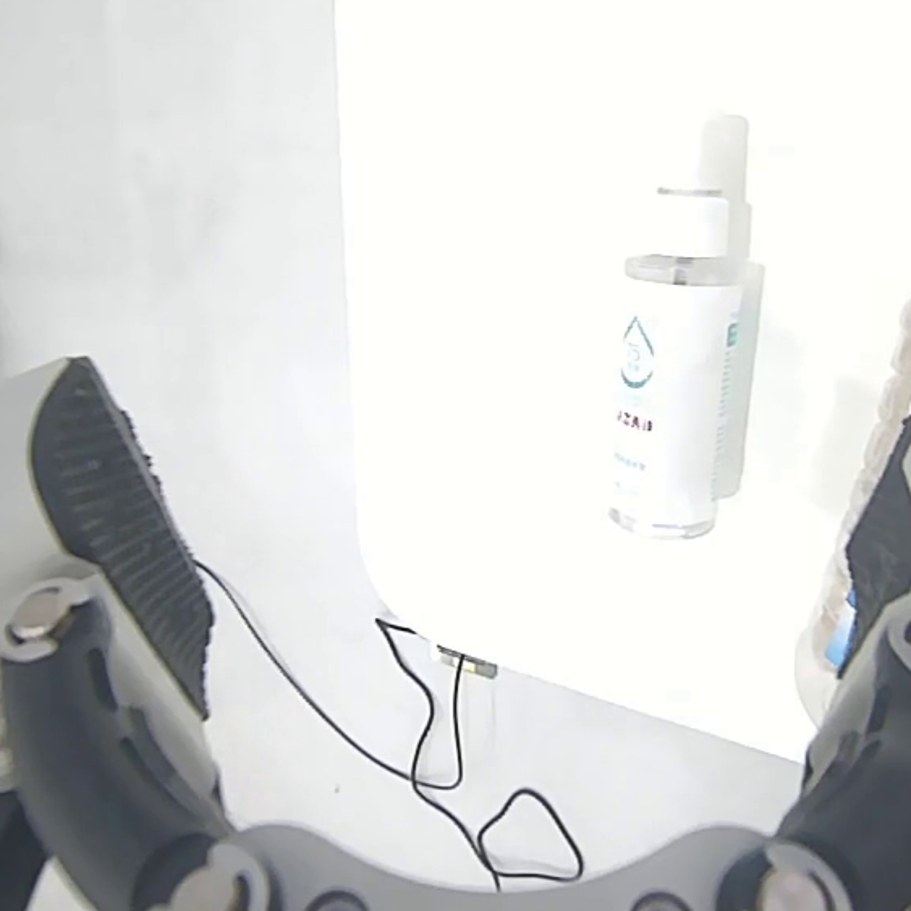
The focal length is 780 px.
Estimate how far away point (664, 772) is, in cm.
107.2
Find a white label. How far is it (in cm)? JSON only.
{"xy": [675, 327], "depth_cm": 24.8}
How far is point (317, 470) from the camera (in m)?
1.232
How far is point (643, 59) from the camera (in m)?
0.267
